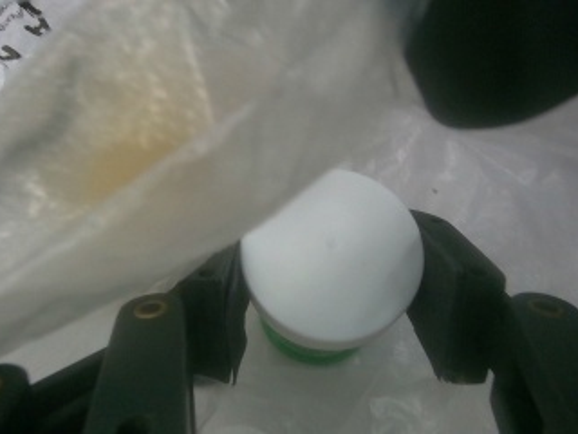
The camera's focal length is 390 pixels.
| estimated depth of pixel (391,386) (cm) | 12.1 |
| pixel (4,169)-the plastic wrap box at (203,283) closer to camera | not in view |
| the white-capped bottle at (331,257) depth from viewpoint (cm) | 8.1 |
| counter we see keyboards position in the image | not in view |
| d(pixel (575,201), pixel (29,281)) (cm) | 19.7 |
